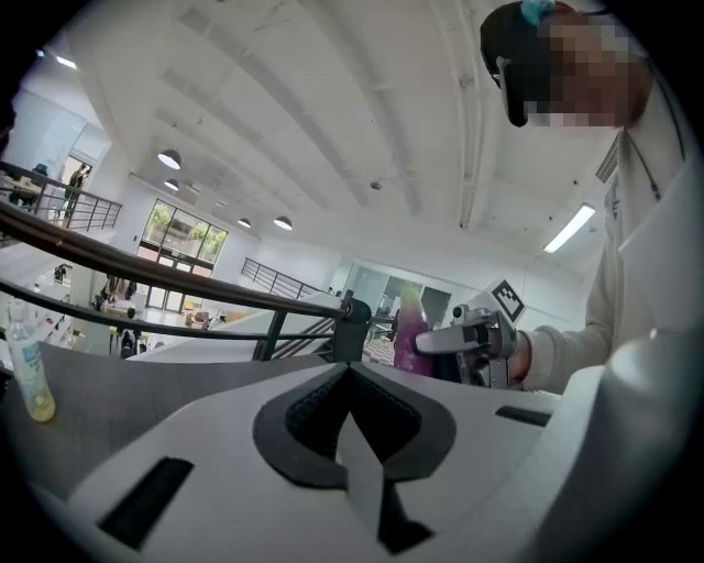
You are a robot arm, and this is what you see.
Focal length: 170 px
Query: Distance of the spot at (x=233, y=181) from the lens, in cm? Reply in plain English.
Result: The distance between the lens and the spot at (x=233, y=181) is 461.9 cm.
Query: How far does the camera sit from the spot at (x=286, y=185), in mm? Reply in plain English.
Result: From the lens, the spot at (x=286, y=185) is about 4481 mm away.
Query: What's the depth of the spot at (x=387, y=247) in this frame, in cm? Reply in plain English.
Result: The camera sees the spot at (x=387, y=247) at a depth of 405.9 cm.
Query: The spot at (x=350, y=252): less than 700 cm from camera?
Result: Yep
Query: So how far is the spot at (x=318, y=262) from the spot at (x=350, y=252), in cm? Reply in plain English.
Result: The estimated distance from the spot at (x=350, y=252) to the spot at (x=318, y=262) is 121.9 cm.
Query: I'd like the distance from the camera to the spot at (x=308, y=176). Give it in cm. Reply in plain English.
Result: The depth of the spot at (x=308, y=176) is 400.7 cm.
